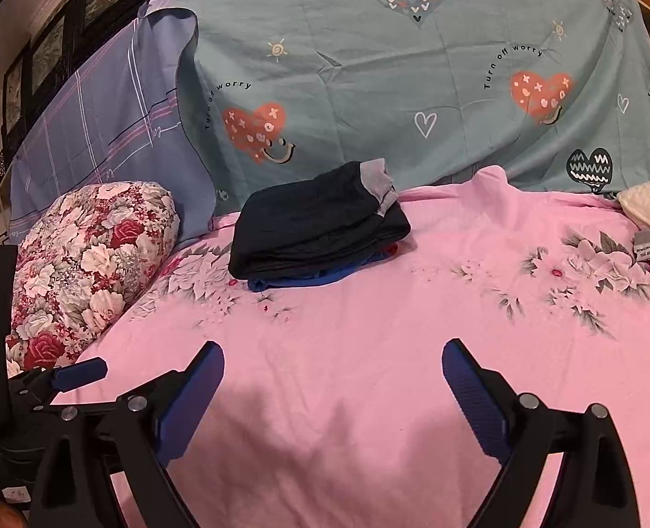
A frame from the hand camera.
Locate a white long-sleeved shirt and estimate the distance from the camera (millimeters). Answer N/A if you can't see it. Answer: N/A
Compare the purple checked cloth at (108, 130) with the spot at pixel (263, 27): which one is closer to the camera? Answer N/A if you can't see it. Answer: the spot at pixel (263, 27)
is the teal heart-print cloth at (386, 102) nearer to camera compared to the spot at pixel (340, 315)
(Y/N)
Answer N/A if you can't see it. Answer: N
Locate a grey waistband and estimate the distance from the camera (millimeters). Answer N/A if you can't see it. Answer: (379, 181), 344mm
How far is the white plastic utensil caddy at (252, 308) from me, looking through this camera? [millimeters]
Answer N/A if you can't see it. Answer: N/A
